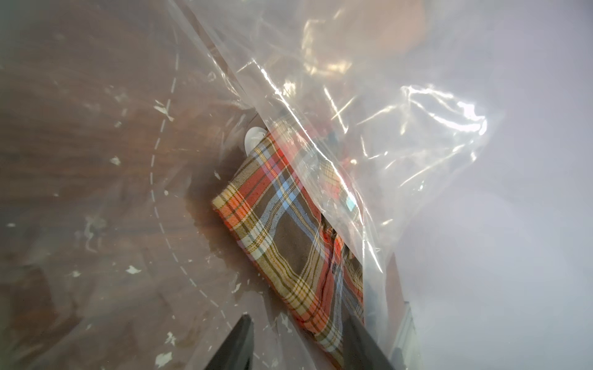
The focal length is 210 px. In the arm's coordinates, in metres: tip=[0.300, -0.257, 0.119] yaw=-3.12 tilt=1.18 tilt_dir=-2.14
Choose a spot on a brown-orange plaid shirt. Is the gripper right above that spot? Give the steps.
Brown-orange plaid shirt: pixel (293, 245)
Going straight down, the gripper lands at: (190, 299)
Error right in the image ≈ 0.088 m
Error up in the image ≈ 0.044 m
Image right, in the arm's axes = (cos(yaw), sin(yaw)) = (cos(-3.12), sin(-3.12)) = (-1.000, -0.022)
Image up, in the arm's axes = (-sin(yaw), cos(yaw)) = (0.022, -1.000)
Move = error right × image right + error up × image up = 0.088 × (-1.000, -0.022) + 0.044 × (0.022, -1.000) = (-0.087, -0.046) m
New position = tip + move = (0.300, -0.257) + (-0.087, -0.046) = (0.213, -0.303) m
Length of the move = √((-0.087)² + (-0.046)²) = 0.098 m
Lined up (within 0.02 m)? 0.098 ≥ 0.02, so no
